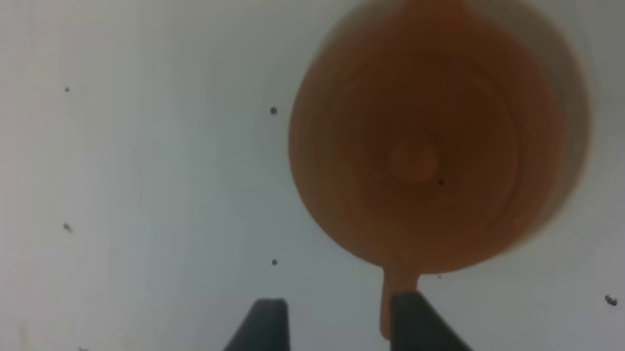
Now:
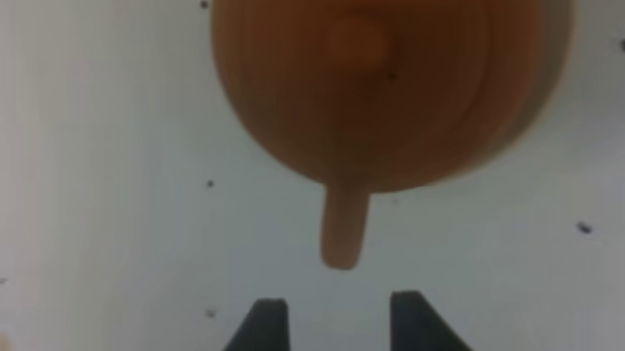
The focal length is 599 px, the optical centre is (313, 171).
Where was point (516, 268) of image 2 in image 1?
[553, 339]
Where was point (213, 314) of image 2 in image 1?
out of view
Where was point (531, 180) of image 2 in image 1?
[563, 259]
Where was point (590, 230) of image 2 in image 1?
[615, 302]
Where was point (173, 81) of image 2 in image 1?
[243, 174]
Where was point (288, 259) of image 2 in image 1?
[344, 330]
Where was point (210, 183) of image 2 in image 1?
[274, 262]
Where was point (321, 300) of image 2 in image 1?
out of view
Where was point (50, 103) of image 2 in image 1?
[136, 193]
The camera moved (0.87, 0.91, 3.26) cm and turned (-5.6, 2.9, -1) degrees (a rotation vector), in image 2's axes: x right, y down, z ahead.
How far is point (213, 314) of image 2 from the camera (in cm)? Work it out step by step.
Match in image 1: out of view, so can't triangulate
Depth ≈ 24.8 cm
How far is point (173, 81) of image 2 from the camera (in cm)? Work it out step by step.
Match in image 1: (243, 174)
Lens distortion: small
Corrected for the turn = (243, 174) rotated by (5.6, -2.9, 1) degrees = (212, 114)
Parallax in x = 212 - 173 = 39 px
Pixels from centre = 212 - 313 = -101 px
Depth = (focal length * move right - pixels from centre * move ahead) / parallax = (599 * 0.87 - (-101) * 3.26) / 39 = (521.13 - (-329.26)) / 39 = 850.39 / 39 = 21.8 cm
